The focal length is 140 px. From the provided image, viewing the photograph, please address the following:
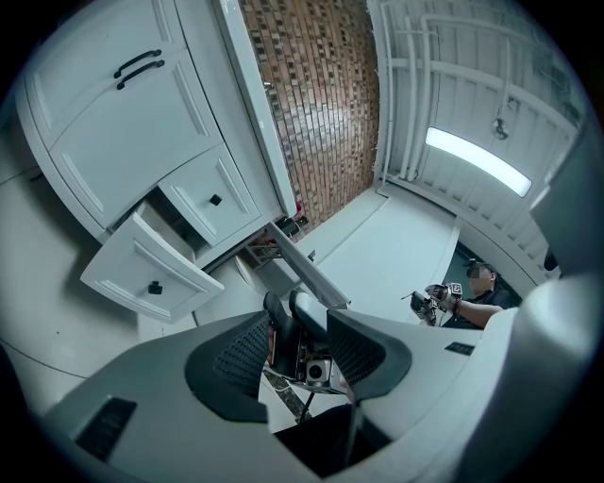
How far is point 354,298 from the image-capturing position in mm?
1323

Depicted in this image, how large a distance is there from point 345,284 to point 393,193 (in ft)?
5.509

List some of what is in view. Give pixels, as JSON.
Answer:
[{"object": "black knob", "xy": [155, 287]}]

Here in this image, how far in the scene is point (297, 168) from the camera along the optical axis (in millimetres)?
1088

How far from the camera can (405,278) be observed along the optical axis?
1318 mm

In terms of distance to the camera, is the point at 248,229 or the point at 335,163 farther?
the point at 335,163

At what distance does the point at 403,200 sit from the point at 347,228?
42.10 inches

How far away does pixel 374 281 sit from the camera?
1380 mm

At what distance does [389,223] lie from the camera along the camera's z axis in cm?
173.1

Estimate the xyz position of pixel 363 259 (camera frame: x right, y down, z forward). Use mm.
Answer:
(733, 227, 1541)

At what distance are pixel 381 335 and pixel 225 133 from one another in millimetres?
501

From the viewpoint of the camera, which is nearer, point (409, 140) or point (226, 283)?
point (226, 283)

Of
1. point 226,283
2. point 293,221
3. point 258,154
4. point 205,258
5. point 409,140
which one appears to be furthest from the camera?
point 409,140

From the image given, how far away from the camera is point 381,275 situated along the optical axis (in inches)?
55.02

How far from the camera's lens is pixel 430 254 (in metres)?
1.372

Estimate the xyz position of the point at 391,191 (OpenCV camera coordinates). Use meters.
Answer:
(1.496, -0.808, 2.031)

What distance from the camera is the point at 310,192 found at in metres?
1.351

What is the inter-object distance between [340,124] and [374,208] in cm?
129.8
